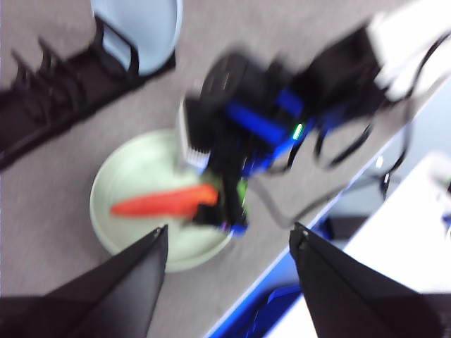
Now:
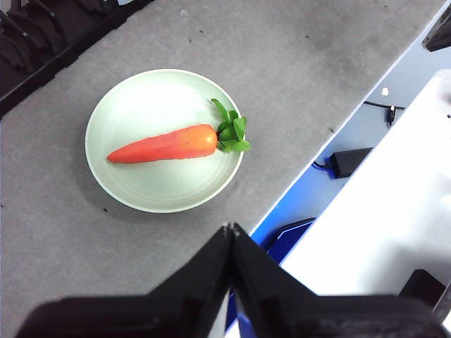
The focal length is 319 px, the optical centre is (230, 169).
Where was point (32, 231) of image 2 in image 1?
[23, 278]
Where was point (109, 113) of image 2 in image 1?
[118, 167]
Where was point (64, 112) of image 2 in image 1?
[74, 162]
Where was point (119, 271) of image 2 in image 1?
hidden
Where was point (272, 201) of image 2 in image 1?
[266, 266]
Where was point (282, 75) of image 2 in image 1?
hidden
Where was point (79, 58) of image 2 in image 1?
[96, 114]
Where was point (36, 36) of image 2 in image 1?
[60, 92]
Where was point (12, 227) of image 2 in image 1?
[5, 271]
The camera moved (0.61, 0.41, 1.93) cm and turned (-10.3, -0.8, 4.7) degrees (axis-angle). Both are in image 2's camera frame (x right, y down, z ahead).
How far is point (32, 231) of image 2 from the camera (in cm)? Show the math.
Same point in image 1: (23, 278)
Lens distortion: small
Corrected for the turn = (23, 278) rotated by (10.3, 0.8, -4.7) degrees = (46, 232)
Shift in x = 46 - 32 = 14 px
Pixels from centre = 46 - 230 = -184 px
Depth = (focal length * move right - pixels from centre * move ahead) / shift = (319 * 0.61 - (-184) * 1.93) / 14 = (194.59 - (-355.12)) / 14 = 549.71 / 14 = 39.3 cm
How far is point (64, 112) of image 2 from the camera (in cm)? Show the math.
Same point in image 1: (74, 162)
Lens distortion: small
Corrected for the turn = (74, 162) rotated by (10.3, 0.8, -4.7) degrees = (75, 117)
Shift in x = 75 - 64 = 11 px
Pixels from centre = 75 - 230 = -155 px
Depth = (focal length * move right - pixels from centre * move ahead) / shift = (319 * 0.61 - (-155) * 1.93) / 11 = (194.59 - (-299.15)) / 11 = 493.74 / 11 = 44.9 cm
